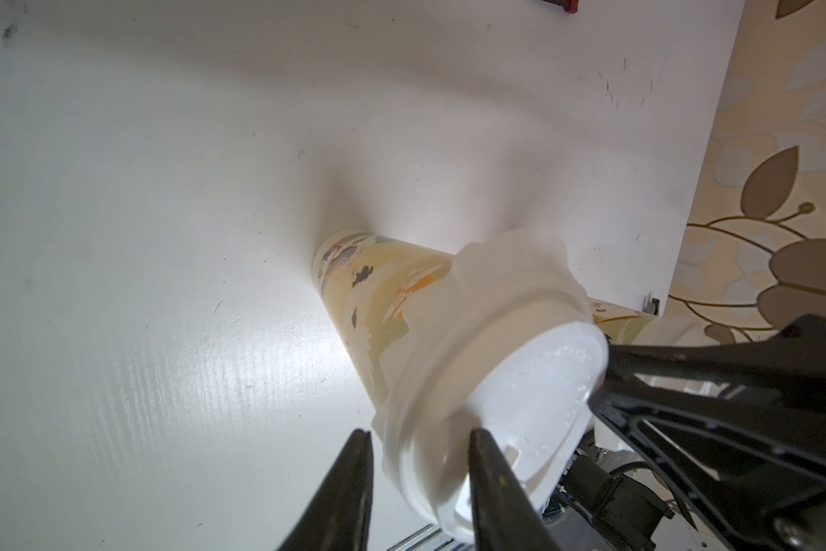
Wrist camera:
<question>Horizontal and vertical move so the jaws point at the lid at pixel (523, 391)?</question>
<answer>Right: 3.3 centimeters / up: 0.8 centimeters</answer>
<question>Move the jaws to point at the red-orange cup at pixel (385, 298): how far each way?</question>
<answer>Left: 1.6 centimeters / up: 1.6 centimeters</answer>
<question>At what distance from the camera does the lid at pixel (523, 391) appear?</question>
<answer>About 10.3 centimeters</answer>
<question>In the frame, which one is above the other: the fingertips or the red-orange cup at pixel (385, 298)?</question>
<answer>The red-orange cup at pixel (385, 298)</answer>
